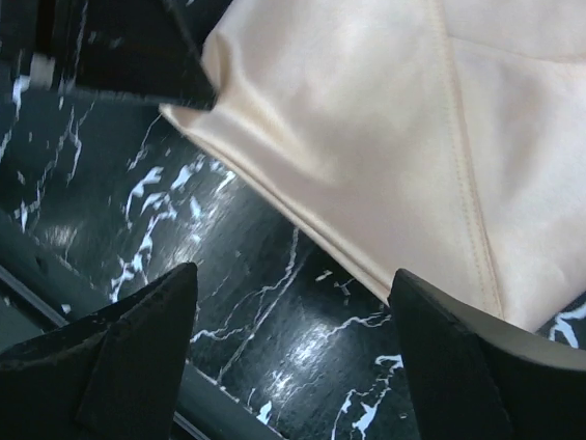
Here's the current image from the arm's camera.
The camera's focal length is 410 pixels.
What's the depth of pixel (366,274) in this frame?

217 millimetres or so.

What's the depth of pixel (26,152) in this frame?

255 millimetres or so.

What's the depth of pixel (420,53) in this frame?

207 millimetres or so.

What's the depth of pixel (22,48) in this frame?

130 millimetres or so.

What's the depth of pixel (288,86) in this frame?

216 millimetres or so.

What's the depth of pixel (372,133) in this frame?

211 millimetres or so.

